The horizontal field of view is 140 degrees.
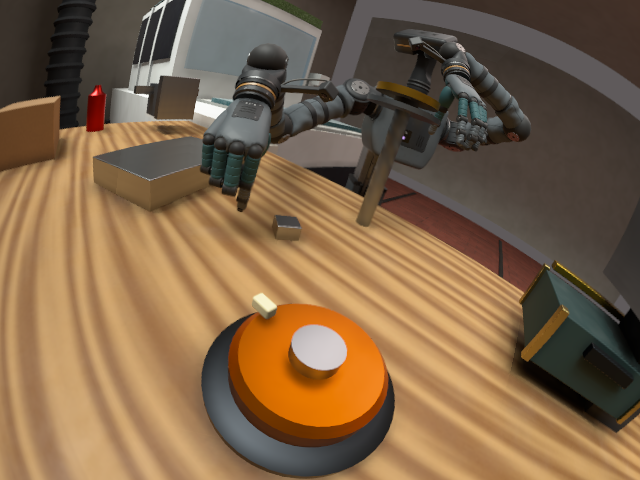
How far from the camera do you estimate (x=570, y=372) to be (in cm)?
17.4

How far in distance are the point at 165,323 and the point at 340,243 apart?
0.275 meters

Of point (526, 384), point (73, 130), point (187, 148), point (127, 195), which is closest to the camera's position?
point (526, 384)

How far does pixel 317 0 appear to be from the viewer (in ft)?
12.877

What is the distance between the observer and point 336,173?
1.624m

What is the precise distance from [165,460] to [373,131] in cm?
79.6

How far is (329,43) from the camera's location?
492.7 centimetres

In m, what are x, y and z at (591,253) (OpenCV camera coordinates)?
(6.578, 0.327, 3.895)

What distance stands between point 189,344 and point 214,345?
27 millimetres

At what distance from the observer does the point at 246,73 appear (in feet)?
0.959

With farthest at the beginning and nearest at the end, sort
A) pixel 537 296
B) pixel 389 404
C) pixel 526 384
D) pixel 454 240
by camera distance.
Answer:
pixel 454 240, pixel 537 296, pixel 526 384, pixel 389 404

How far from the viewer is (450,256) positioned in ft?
1.583

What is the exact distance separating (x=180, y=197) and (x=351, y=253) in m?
0.287

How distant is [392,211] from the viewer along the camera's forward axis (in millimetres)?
3595

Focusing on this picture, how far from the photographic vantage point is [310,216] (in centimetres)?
45.6

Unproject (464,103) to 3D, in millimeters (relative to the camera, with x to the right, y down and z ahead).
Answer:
(250, -236, 364)

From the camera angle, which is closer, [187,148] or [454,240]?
[187,148]

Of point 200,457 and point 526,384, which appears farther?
point 526,384

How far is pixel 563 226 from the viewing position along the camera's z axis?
4.326m

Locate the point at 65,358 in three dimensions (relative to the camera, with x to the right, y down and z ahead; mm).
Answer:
(-196, 91, 118)

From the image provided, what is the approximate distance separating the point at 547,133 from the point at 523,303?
673.8cm

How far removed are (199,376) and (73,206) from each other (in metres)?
0.340

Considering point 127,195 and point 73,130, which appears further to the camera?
point 73,130
